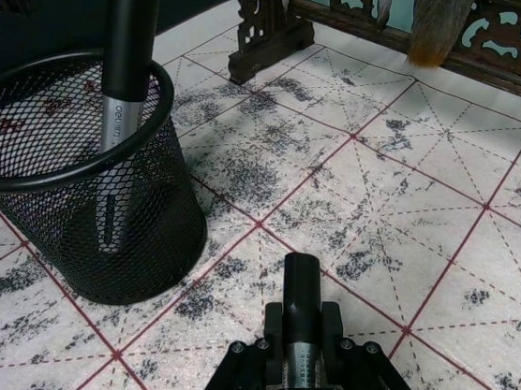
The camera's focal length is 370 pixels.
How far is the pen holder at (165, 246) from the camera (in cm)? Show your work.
Physical span ≈ 12.4 cm
Opposite edges: (59, 55), (119, 303)
Span in the image = √((119 - 59)² + (303 - 55)²) = 255 px
Depth = focal length × physical span / span in the image = 370 × 12.4 / 255 = 18.0 cm
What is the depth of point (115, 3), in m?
0.137
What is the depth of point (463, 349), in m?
0.172
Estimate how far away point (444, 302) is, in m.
0.187
